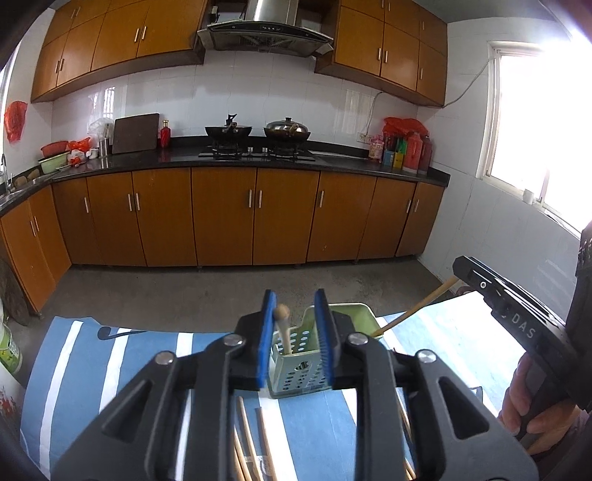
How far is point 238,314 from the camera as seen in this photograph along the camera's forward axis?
1214mm

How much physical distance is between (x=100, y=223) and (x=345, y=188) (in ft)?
5.41

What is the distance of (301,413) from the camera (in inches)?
10.35

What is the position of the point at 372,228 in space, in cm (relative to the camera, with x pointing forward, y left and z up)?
(162.1, -56.9, 9.4)

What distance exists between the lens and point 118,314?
0.99 m

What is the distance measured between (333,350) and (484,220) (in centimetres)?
183.5

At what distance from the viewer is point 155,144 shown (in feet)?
4.52

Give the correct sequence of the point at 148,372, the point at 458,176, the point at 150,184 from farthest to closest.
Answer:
the point at 458,176
the point at 150,184
the point at 148,372

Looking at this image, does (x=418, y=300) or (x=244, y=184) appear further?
(x=418, y=300)

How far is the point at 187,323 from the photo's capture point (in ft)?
3.56

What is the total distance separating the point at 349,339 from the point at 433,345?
458 millimetres

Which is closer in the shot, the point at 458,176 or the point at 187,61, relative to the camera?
the point at 187,61

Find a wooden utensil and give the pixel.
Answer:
(283, 326)

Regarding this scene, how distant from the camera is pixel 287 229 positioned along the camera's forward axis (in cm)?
146.6

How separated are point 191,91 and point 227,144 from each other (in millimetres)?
624

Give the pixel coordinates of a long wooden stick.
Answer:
(414, 310)

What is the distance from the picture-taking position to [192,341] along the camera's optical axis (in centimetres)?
34.5

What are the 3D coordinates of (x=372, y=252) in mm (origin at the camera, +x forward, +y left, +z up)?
(1742, -618, -88)

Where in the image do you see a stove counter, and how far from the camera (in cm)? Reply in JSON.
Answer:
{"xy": [259, 155], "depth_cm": 130.2}

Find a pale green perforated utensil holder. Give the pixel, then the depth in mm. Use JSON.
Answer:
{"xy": [300, 374], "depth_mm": 248}

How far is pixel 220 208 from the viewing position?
50.38 inches
